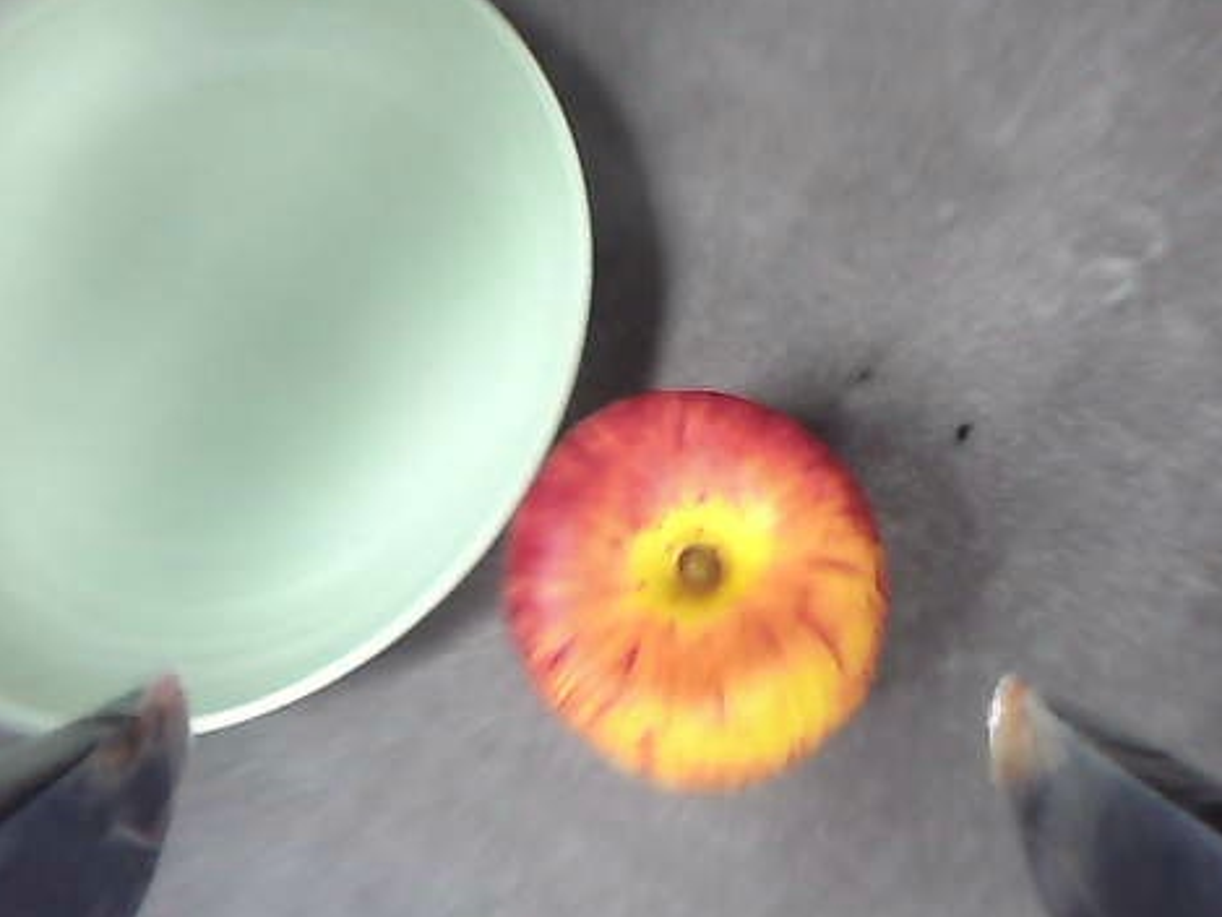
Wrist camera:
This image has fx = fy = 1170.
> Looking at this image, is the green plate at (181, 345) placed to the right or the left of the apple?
Left.
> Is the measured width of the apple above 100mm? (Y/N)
N.
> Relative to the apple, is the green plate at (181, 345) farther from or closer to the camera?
Farther.
